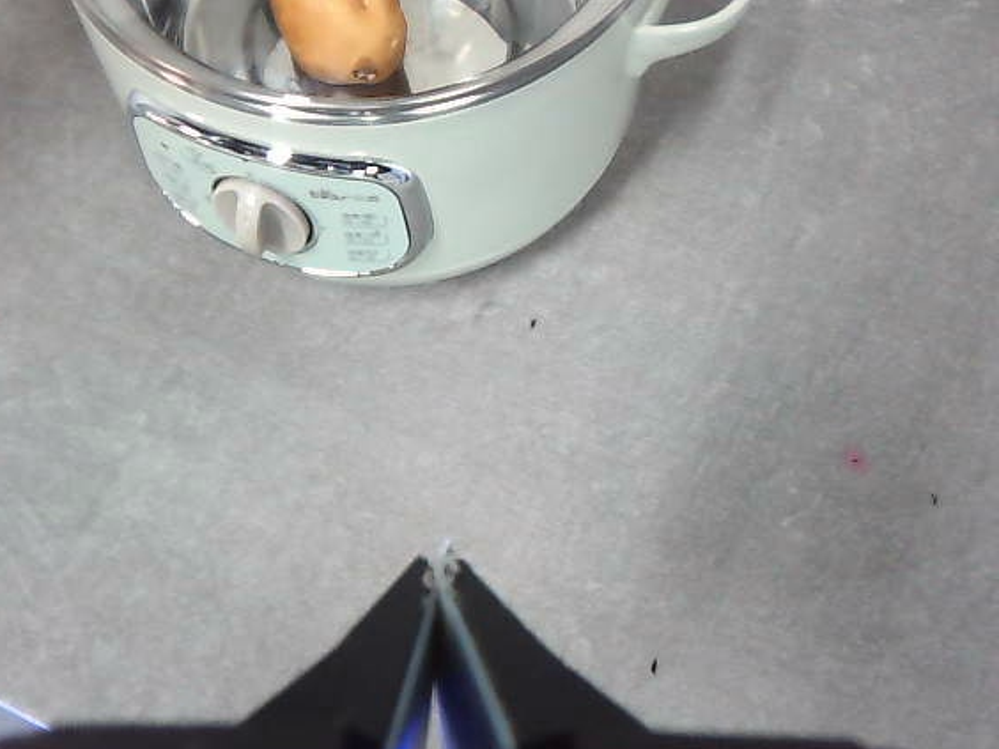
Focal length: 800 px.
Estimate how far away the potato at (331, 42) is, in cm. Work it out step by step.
True size ≈ 5.3 cm
Edge pixels: (284, 42), (406, 42)
Apparent size = 406 − 284 = 122 px
Depth = focal length × true size ÷ apparent size = 800 × 5.3 ÷ 122 = 34.8 cm
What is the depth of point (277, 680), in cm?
34.2
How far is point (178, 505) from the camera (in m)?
0.366
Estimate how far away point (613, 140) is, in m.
0.363
